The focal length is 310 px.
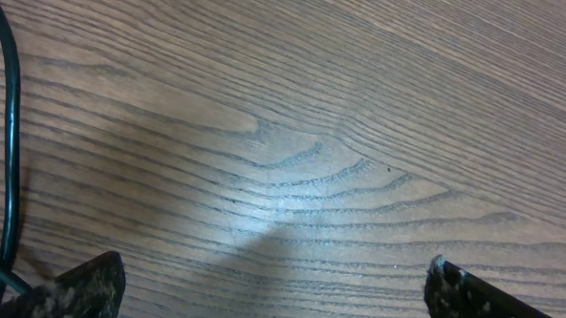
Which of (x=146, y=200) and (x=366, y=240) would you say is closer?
(x=146, y=200)

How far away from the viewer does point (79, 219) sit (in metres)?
0.15

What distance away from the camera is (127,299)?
0.479ft

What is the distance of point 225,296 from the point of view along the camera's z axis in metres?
0.16

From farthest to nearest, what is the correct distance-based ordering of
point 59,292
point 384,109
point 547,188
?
point 547,188 > point 384,109 > point 59,292

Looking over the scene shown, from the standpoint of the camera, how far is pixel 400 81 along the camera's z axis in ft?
0.68

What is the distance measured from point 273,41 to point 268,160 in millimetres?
73

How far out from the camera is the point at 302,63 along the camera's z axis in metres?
0.19

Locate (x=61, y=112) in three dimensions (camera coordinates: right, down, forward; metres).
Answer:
(-0.110, -0.023, 0.152)

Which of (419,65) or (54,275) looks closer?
(54,275)

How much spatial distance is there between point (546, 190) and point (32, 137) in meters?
0.32

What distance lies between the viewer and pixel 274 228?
170mm

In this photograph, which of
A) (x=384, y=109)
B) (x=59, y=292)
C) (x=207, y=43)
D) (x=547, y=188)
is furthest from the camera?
(x=547, y=188)

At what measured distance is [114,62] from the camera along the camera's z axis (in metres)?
0.16

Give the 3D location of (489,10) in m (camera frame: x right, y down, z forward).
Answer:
(0.158, -0.114, 0.239)

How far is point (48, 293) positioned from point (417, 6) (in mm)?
254

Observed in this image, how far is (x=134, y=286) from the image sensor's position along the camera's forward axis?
0.15 m

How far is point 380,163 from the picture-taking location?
0.633 ft

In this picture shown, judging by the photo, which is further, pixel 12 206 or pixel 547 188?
pixel 547 188

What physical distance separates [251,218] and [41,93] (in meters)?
0.12

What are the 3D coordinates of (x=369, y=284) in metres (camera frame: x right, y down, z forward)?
(0.050, 0.072, 0.179)

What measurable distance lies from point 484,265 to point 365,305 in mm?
89

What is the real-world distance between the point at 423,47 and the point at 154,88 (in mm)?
178
